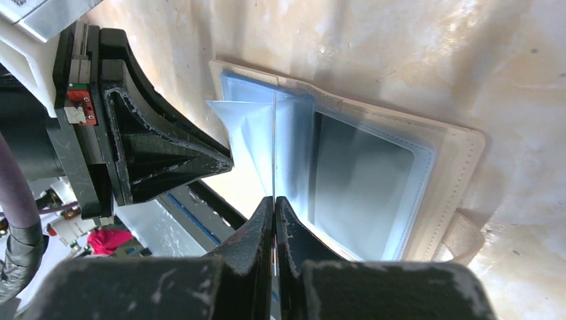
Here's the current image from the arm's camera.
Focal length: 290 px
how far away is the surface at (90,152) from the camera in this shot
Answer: 14.7 centimeters
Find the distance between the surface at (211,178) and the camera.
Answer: 29.2 centimeters
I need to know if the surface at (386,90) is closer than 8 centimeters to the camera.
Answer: no
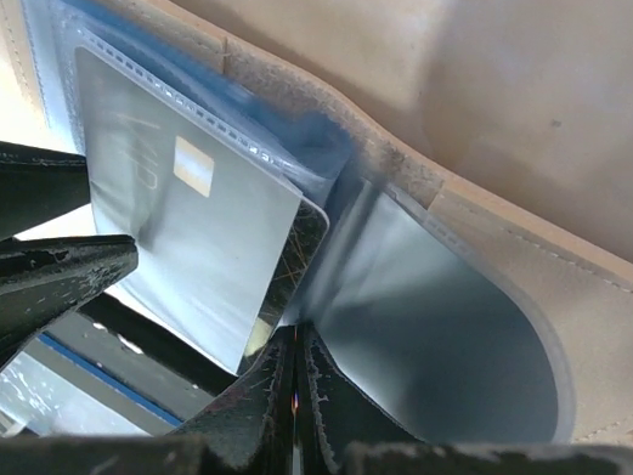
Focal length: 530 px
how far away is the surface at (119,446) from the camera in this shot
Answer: 3.2 centimeters
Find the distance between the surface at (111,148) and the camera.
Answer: 11.4 centimeters
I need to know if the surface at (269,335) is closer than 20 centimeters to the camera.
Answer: yes
